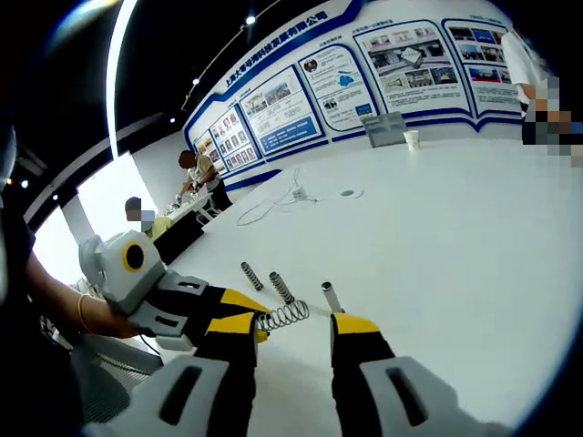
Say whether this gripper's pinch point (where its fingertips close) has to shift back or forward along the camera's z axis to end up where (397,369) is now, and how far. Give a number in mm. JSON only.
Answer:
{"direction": "back", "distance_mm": 77}

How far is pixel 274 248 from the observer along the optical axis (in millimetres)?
427

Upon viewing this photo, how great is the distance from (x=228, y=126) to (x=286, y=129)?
1297 millimetres

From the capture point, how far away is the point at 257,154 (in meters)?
3.08

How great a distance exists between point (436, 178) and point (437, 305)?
38.1 cm

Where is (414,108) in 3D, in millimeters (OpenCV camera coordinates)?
(1221, -1193, 1410)

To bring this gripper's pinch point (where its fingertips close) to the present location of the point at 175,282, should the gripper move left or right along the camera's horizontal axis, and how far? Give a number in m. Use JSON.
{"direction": "left", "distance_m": 0.127}

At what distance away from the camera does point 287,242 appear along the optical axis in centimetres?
42.8

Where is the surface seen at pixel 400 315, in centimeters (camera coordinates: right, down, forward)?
(12.0, 10.3, 17.7)

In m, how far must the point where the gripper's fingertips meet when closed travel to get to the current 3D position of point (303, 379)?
0.11

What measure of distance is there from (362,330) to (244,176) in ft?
12.66

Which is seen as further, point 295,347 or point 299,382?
point 295,347

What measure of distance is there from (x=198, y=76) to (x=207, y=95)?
18.14 inches

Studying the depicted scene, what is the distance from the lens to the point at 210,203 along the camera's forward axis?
241.6cm

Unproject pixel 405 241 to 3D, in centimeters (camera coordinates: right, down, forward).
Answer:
(18.0, 2.7, 27.3)

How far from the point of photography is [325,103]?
193.1 cm

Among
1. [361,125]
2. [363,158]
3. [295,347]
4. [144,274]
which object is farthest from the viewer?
[361,125]

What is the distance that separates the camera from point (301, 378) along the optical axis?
0.16 m

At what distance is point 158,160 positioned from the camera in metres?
3.68

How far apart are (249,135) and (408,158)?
9.427 ft

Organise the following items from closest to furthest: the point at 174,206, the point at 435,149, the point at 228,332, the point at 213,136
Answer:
the point at 228,332 < the point at 435,149 < the point at 174,206 < the point at 213,136

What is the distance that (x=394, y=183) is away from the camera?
0.47 m

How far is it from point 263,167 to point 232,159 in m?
0.83

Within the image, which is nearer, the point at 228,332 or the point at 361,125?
the point at 228,332

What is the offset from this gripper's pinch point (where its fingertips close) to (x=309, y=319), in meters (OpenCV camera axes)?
(0.015, 0.061, 0.103)

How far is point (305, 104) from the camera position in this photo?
6.778 ft

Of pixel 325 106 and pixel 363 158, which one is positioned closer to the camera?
pixel 363 158
